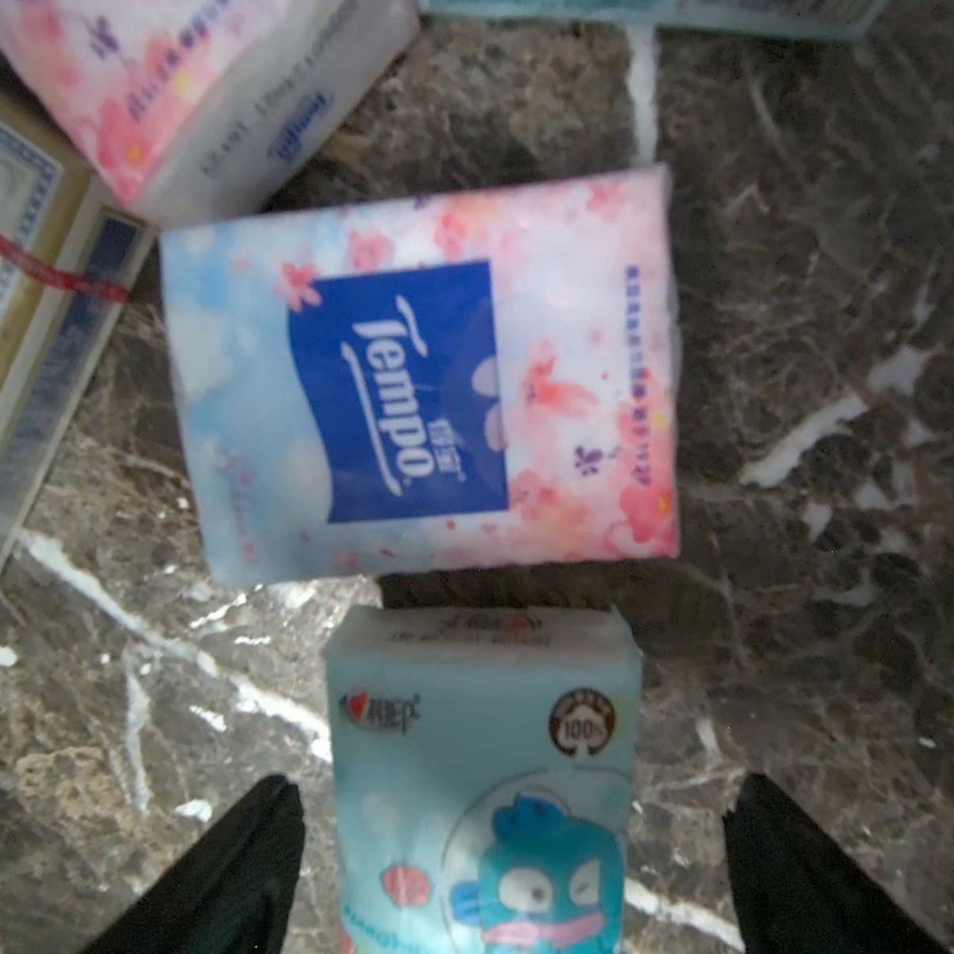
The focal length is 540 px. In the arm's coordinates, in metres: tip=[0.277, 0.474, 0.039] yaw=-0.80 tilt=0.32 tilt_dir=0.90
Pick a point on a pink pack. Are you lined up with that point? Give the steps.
Pink pack: at (420, 370)
Going straight down, the gripper lands at: (509, 796)
Gap right in the image ≈ -0.013 m
Gap up in the image ≈ 0.068 m
Image right, in the arm's axes = (cos(yaw), sin(yaw)) = (cos(-0.80), sin(-0.80)) = (0.697, -0.717)
Image up, in the arm's axes = (-sin(yaw), cos(yaw)) = (0.717, 0.697)
Move = gap right · image right + gap up · image up = -0.013 · (0.697, -0.717) + 0.068 · (0.717, 0.697) = (0.040, 0.057) m
Goal = tip + move = (0.277, 0.474) + (0.040, 0.057) = (0.317, 0.531) m
Distance to move = √(0.040² + 0.057²) = 0.070 m
Lined up (within 0.02 m)? 0.070 ≥ 0.02, so no
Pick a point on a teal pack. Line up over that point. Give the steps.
Teal pack: at (477, 703)
Going straight down, the gripper lands at: (509, 796)
Gap right in the image ≈ -0.005 m
Gap up in the image ≈ 0.020 m
Image right, in the arm's axes = (cos(yaw), sin(yaw)) = (cos(-0.80), sin(-0.80)) = (0.697, -0.717)
Image up, in the arm's axes = (-sin(yaw), cos(yaw)) = (0.717, 0.697)
Move = gap right · image right + gap up · image up = -0.005 · (0.697, -0.717) + 0.020 · (0.717, 0.697) = (0.011, 0.018) m
Goal = tip + move = (0.277, 0.474) + (0.011, 0.018) = (0.288, 0.492) m
Distance to move = √(0.011² + 0.018²) = 0.021 m
Lined up to begin with (within 0.02 m)? 0.021 ≥ 0.02, so no
